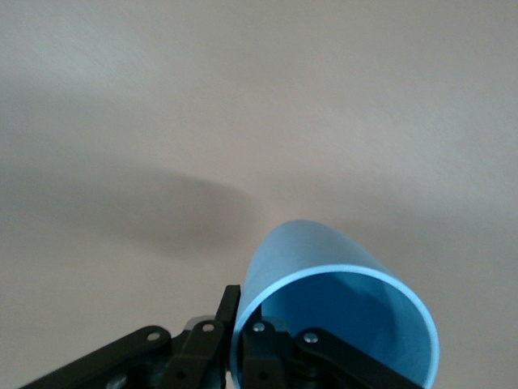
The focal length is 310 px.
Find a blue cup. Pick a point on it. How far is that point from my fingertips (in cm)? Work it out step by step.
Where the fingertips would meet: at (241, 316), depth ≈ 16.4 cm
Blue cup: at (371, 307), depth ≈ 16.6 cm
Ahead = object depth − fingertip depth = 16.6 − 16.4 = 0.2 cm
Right of the fingertips ≈ 6.9 cm
Down from the fingertips ≈ -0.4 cm
Distance = √(ahead² + right² + down²) = √(0.2² + 6.9² + (-0.4)²) = 6.9 cm
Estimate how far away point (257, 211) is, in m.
0.297
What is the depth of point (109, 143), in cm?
27.4
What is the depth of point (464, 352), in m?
0.347
